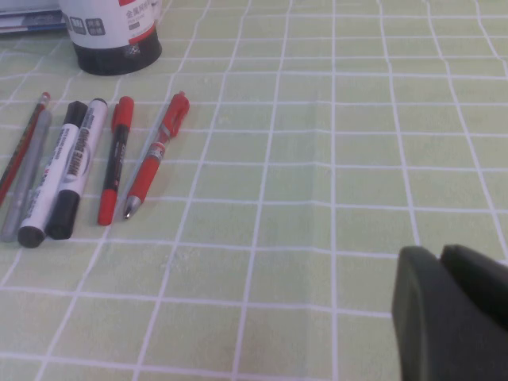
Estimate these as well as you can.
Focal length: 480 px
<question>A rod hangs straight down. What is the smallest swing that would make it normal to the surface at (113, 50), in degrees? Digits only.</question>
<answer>87</answer>
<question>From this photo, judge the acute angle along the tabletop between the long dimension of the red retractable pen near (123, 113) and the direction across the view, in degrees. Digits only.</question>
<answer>86</answer>
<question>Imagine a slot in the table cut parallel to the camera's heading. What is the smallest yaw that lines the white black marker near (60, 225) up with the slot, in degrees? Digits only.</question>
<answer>2</answer>
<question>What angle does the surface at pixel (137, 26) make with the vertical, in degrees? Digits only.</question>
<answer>1</answer>
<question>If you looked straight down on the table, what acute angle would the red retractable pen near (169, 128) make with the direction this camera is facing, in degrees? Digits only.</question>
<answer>12</answer>
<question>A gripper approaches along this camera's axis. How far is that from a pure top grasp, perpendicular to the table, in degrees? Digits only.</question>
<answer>47</answer>
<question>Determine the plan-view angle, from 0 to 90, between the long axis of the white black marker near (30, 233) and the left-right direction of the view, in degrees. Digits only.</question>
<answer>88</answer>
